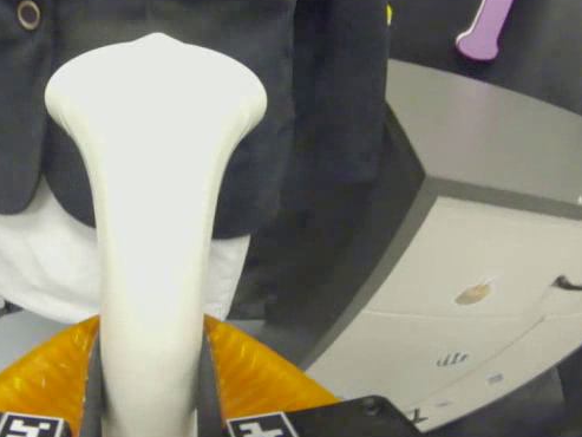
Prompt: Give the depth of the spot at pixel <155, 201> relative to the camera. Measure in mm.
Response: Approximately 122 mm.

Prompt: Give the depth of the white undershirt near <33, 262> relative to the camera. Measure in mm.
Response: Approximately 295 mm.

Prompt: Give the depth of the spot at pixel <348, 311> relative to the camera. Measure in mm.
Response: Approximately 358 mm.

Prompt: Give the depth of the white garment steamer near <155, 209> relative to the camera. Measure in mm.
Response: Approximately 121 mm.

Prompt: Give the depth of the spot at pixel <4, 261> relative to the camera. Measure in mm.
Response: Approximately 298 mm.

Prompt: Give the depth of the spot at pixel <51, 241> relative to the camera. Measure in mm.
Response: Approximately 283 mm.

